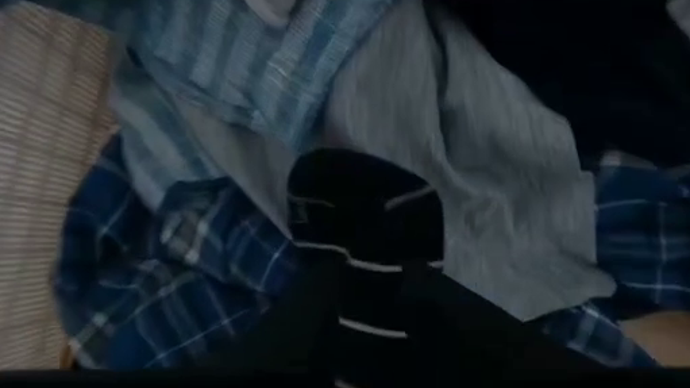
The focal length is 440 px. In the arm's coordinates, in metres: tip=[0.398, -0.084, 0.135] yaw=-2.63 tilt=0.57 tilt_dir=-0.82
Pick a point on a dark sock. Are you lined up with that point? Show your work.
Dark sock: at (362, 250)
Going straight down, the gripper lands at: (373, 280)
Offset right in the picture ~ -0.003 m
Offset up in the picture ~ 0.009 m
Picture right, in the arm's axes = (cos(yaw), sin(yaw)) = (cos(-2.63), sin(-2.63)) = (-0.872, -0.490)
Picture up, in the arm's axes = (-sin(yaw), cos(yaw)) = (0.490, -0.872)
Move = offset right * picture right + offset up * picture up = -0.003 * (-0.872, -0.490) + 0.009 * (0.490, -0.872) = (0.007, -0.006) m
New position = tip + move = (0.398, -0.084) + (0.007, -0.006) = (0.405, -0.090) m
Distance to move = sqrt(0.007**2 + (-0.006)**2) = 0.009 m
Lined up (within 0.02 m)? 0.009 < 0.02, so yes
